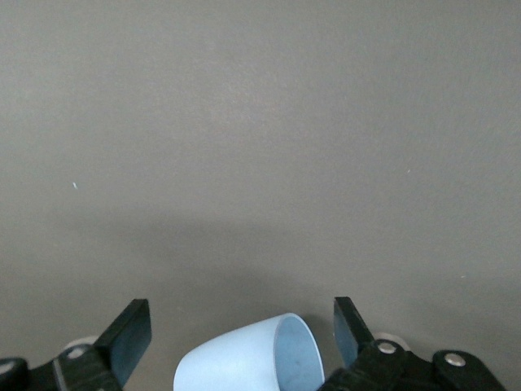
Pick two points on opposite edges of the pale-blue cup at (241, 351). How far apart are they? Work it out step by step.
True size ~ 10.7 cm
Edges: (189, 351), (319, 351)
Size in pixels = 319 - 189 = 130 px
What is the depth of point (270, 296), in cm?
27.9
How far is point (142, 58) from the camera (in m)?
0.31
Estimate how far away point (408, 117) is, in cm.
23.5
